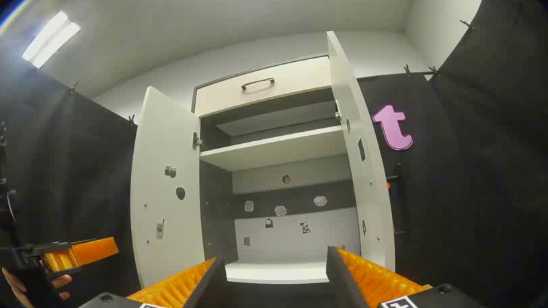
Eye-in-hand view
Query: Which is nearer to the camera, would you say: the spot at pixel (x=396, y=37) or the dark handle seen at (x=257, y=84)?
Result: The dark handle seen at (x=257, y=84)
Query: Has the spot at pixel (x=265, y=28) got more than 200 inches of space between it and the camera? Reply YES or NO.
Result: NO
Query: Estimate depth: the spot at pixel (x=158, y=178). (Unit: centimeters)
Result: 48.7 centimeters
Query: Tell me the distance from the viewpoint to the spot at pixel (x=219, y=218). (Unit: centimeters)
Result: 80.8 centimeters
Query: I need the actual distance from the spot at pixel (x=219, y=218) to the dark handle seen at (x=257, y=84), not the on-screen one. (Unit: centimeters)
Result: 60.3 centimeters
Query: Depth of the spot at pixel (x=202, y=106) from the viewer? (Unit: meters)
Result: 0.762 meters
